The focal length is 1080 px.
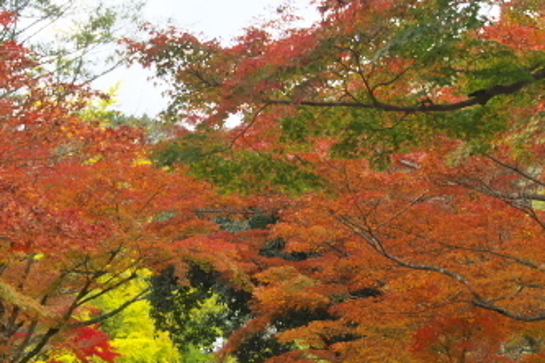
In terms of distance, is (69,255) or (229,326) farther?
(229,326)

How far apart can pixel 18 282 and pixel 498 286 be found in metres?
6.56

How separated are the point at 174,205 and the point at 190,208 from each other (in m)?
0.52

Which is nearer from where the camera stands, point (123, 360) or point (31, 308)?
point (31, 308)

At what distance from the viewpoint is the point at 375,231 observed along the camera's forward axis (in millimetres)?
12544

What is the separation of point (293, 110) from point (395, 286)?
394 centimetres

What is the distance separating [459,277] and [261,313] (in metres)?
8.54

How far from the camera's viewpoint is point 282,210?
1604 cm

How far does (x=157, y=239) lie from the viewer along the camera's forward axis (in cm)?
1399

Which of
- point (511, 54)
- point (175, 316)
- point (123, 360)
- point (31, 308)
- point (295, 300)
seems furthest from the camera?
point (123, 360)

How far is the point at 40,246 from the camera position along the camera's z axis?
9895mm

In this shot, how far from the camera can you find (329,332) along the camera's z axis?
57.6 feet

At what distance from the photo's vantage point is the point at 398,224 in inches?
494

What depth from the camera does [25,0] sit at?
19503 mm

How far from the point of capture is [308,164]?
11.6 meters

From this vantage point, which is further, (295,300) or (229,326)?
(229,326)

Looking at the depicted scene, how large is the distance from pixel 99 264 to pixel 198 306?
8.05m

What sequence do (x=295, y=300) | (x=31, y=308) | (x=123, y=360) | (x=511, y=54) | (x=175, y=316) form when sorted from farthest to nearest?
(x=123, y=360) > (x=175, y=316) > (x=295, y=300) > (x=31, y=308) > (x=511, y=54)

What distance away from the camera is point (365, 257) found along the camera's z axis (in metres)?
13.4

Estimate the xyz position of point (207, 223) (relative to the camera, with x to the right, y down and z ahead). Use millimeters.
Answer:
(-939, 596, 15393)

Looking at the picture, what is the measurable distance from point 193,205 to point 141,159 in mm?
1094

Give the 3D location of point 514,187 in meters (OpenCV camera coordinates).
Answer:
(2.66, 0.06, 12.17)

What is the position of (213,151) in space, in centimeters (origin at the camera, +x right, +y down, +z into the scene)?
(-58, -30, 1055)
